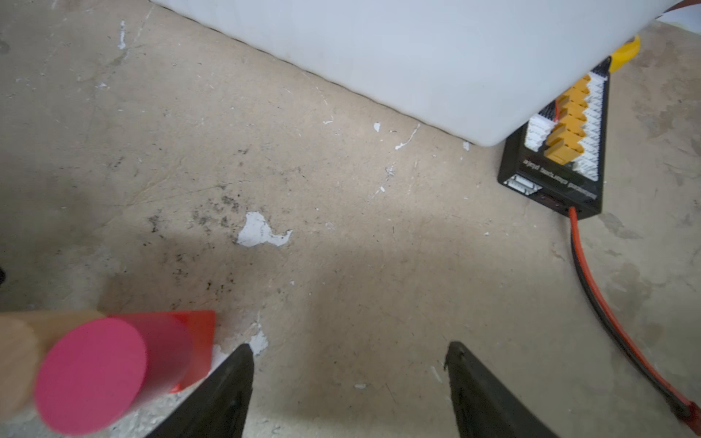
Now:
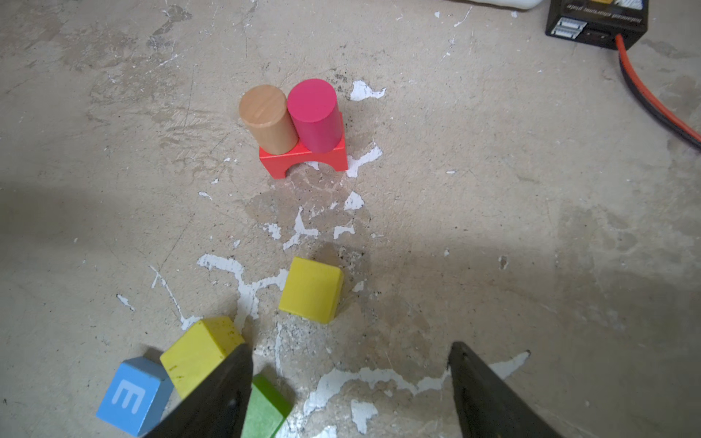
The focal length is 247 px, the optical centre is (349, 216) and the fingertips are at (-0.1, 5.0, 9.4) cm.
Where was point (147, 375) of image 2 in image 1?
out of view
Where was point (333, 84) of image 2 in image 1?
[216, 212]
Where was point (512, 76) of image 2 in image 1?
[455, 236]
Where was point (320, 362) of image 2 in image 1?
out of view
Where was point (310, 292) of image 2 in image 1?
out of view
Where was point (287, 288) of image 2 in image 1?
out of view
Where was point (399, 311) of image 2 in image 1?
out of view
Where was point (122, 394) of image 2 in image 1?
out of view
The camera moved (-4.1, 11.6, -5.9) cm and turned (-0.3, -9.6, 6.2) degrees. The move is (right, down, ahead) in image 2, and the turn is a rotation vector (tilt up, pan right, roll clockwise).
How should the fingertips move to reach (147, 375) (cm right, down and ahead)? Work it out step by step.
Same point in image 1: out of view, so can't triangulate
Depth by eye ≈ 14.8 cm
Right of the camera ≈ -12.2 cm
Down from the camera ≈ 9.0 cm
From the fingertips = (right, down, depth) - fingertips = (-12.2, 9.0, 14.8) - (-0.1, 5.0, 9.4) = (-12.1, 4.0, 5.4) cm
Between the fingers? no
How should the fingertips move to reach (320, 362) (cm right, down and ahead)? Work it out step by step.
Same point in image 1: out of view, so can't triangulate
Depth by eye ≈ 15.9 cm
Right of the camera ≈ -1.9 cm
Down from the camera ≈ 8.8 cm
From the fingertips = (right, down, depth) - fingertips = (-1.9, 8.8, 15.9) - (-0.1, 5.0, 9.4) = (-1.8, 3.8, 6.5) cm
Between the fingers? no
